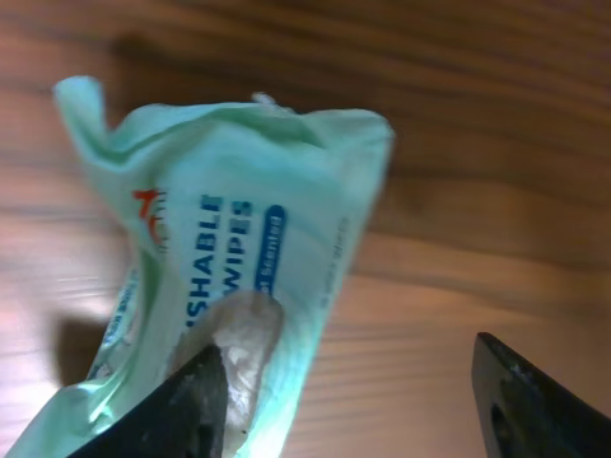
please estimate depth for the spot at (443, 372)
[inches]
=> About 5.9 inches
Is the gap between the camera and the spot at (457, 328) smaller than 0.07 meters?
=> Nope
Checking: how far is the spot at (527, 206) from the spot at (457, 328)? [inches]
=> About 2.0 inches
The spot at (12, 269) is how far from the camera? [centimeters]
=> About 10.4 centimeters
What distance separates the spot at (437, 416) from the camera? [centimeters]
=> About 15.3 centimeters
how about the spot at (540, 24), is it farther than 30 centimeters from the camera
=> Nope
